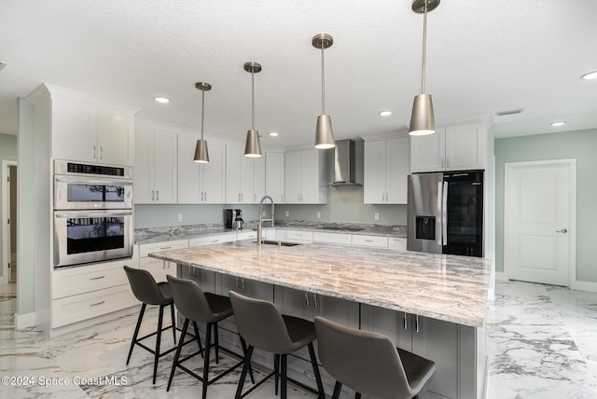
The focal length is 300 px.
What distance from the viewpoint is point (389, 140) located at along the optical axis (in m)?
4.80

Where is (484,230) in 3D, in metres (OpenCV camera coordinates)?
(2.24, 0.38, 3.65)

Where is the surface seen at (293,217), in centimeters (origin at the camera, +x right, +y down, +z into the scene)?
(-11, 38, 626)

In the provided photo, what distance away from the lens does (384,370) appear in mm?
1196

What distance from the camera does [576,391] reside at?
2197mm

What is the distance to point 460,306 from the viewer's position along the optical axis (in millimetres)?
1329

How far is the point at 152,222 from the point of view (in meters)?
4.51

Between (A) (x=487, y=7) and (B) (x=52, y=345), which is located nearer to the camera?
(A) (x=487, y=7)

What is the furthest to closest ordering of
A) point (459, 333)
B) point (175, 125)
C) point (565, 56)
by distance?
point (175, 125)
point (565, 56)
point (459, 333)

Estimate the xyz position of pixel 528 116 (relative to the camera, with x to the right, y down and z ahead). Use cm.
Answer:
(285, -104, 377)

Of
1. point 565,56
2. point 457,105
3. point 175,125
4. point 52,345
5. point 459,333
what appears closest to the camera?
point 459,333

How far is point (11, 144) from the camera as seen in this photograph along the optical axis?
15.8 feet

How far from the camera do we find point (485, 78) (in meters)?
2.63

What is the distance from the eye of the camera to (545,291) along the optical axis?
453 centimetres

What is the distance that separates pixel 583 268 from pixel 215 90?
5.75 m

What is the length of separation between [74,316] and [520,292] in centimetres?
576

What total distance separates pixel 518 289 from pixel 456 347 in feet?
13.2

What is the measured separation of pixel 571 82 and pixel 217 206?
4.91 m

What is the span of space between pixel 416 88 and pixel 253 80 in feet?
5.00

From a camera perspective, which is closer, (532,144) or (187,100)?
(187,100)

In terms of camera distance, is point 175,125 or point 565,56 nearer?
point 565,56

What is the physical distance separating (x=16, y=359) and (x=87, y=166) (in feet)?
6.01

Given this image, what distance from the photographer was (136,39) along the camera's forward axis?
202cm
